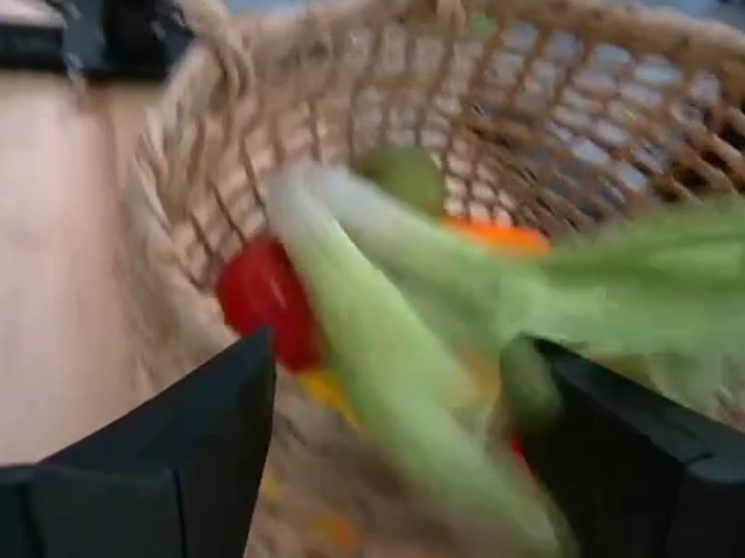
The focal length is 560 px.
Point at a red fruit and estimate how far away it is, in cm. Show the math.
Pixel: (262, 293)
Opposite edges: (239, 252), (298, 370)
Apparent size = √((298 - 239)² + (370 - 252)²) = 132 px
Real size ≈ 6.7 cm
Depth = focal length × real size / apparent size = 560 × 6.7 / 132 = 28.4 cm
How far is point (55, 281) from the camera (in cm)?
36.4
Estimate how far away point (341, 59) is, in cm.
28.1
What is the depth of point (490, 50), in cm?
29.5
